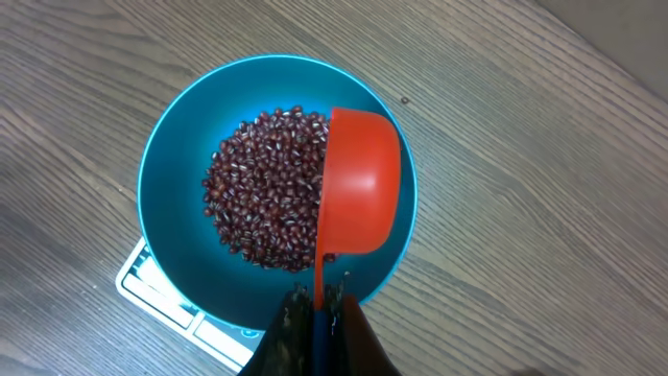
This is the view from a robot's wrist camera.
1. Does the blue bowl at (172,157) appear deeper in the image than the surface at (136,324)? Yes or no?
No.
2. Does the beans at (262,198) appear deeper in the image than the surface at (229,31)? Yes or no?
No.
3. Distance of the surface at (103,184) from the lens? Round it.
29 cm.
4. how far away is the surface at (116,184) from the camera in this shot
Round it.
30 cm.
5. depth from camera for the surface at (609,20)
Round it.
32 cm.
